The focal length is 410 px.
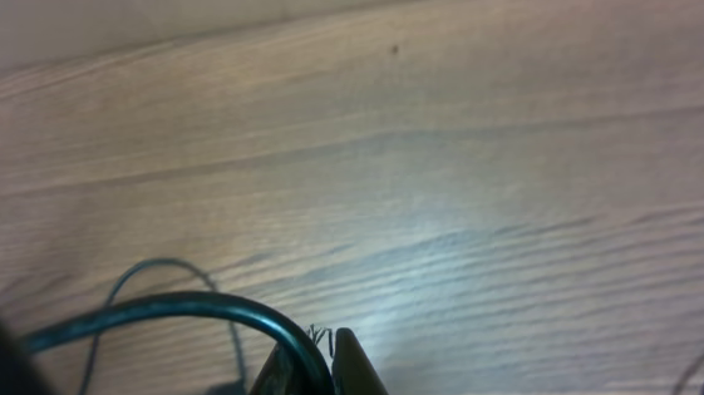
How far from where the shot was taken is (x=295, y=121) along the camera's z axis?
0.389 metres

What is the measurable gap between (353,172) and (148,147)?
209mm

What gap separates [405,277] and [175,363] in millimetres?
197

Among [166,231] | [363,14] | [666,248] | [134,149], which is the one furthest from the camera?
[363,14]

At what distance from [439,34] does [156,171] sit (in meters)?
0.310

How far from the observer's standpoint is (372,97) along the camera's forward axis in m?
0.390

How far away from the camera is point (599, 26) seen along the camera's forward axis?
0.393 meters

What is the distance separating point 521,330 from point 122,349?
0.316 metres

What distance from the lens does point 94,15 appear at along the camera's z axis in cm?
40.4

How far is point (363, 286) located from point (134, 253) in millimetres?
207

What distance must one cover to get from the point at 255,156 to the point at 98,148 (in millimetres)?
170

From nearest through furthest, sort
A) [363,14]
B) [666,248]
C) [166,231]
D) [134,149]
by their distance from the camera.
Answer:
[666,248]
[166,231]
[134,149]
[363,14]

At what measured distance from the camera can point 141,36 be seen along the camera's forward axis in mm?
436

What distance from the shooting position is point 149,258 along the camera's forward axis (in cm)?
35.2

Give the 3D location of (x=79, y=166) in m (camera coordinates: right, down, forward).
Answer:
(-0.276, -0.032, 0.396)

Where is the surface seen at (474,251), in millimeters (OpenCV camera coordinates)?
(97, 43, 328)

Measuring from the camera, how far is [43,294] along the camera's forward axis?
349mm

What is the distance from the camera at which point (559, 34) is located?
394 mm

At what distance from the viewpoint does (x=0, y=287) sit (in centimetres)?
35.6

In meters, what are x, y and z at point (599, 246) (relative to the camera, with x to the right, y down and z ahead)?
(0.189, 0.037, 0.320)

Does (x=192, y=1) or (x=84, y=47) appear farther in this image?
(x=84, y=47)

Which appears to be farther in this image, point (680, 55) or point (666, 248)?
point (680, 55)

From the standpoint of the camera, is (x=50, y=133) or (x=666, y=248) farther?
(x=50, y=133)
